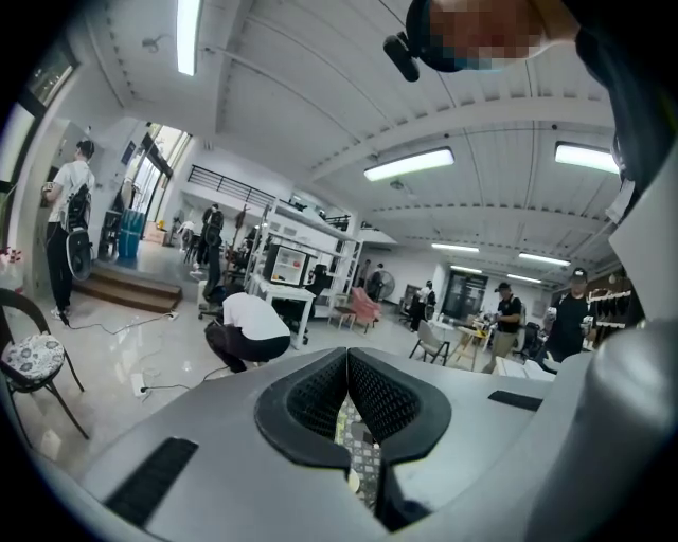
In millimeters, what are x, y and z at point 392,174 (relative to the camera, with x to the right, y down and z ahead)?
(626, -1213, 1794)

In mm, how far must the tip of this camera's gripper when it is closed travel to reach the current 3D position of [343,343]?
2524

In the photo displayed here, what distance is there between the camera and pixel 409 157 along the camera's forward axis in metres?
1.453

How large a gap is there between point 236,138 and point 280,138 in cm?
83.2

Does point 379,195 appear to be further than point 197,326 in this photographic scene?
Yes

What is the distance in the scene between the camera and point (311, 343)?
6.896ft

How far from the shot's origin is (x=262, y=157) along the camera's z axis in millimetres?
2351

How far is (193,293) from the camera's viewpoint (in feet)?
7.032

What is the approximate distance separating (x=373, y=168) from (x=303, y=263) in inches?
59.73

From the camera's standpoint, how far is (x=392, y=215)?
3622 millimetres

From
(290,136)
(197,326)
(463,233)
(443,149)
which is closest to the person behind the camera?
(443,149)

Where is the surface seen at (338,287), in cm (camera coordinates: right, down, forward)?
(-9.3, 38.8, 363.2)

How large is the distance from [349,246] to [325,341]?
2.187 meters

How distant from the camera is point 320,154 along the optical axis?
89.22 inches

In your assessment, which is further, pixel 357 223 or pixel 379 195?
pixel 357 223

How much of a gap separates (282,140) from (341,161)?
1025mm

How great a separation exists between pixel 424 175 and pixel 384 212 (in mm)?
1708

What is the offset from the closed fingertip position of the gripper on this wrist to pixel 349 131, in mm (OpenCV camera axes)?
(74, -1810, 1547)

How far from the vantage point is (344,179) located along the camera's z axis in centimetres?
288.0

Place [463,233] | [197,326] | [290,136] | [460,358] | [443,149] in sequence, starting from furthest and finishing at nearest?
[463,233], [460,358], [290,136], [197,326], [443,149]

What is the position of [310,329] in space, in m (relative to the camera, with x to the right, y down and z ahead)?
(-0.519, 0.976, 2.518)

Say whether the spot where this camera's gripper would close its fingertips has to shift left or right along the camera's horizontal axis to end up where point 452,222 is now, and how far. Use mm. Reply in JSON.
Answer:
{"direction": "right", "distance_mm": 2478}

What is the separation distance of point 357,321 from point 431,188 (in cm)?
314.4

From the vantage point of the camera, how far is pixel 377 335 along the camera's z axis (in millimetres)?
3202

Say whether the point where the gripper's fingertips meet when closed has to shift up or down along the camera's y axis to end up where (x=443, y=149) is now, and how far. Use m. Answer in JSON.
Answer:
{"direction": "up", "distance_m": 1.208}

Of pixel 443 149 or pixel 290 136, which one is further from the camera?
pixel 290 136

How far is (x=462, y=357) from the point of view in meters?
2.732
